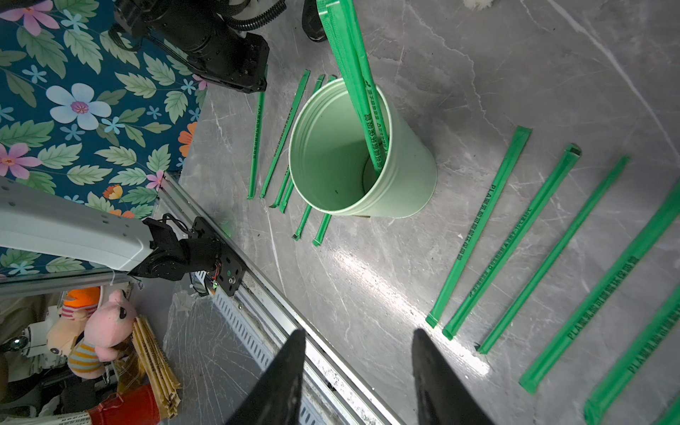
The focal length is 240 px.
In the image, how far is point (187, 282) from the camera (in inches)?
22.43

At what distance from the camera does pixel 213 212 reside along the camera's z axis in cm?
54.4

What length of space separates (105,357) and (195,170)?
1.725 ft

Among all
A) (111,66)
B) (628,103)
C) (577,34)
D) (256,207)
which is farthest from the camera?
(111,66)

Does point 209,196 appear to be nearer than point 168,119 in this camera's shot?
Yes

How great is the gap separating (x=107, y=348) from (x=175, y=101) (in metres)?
0.626

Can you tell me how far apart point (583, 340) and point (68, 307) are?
1104 millimetres

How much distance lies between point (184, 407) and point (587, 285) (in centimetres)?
77.1

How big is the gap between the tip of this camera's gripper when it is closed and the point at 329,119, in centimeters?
19.6

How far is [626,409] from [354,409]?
287 millimetres

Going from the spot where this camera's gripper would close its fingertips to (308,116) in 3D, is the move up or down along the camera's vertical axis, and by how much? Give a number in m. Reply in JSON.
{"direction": "up", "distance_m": 0.129}

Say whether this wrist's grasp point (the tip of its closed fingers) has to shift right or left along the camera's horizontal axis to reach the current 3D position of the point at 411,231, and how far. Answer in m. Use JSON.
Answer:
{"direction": "right", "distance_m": 0.080}

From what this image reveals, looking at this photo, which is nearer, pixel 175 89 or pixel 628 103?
pixel 628 103

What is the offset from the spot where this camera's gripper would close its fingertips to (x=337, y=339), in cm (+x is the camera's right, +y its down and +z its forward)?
(-2.0, 13.6, 26.4)

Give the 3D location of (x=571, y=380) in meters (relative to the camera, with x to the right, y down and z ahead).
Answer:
(0.211, 0.156, 0.229)

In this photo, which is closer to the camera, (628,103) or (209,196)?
(628,103)

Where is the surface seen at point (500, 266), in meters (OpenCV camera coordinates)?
(0.164, 0.061, 0.262)

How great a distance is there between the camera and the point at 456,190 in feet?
0.956

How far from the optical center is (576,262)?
23.3cm

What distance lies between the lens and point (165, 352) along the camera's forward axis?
60.0cm

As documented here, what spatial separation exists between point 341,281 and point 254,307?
202 mm

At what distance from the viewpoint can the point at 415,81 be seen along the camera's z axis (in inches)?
12.86

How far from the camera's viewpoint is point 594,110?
9.22 inches

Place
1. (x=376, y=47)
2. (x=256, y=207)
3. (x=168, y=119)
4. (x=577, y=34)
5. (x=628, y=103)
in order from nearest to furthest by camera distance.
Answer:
(x=628, y=103)
(x=577, y=34)
(x=376, y=47)
(x=256, y=207)
(x=168, y=119)

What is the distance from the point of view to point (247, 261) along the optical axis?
473mm

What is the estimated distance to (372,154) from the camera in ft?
0.690

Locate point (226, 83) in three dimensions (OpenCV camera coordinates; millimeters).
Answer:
(-171, -159, 328)
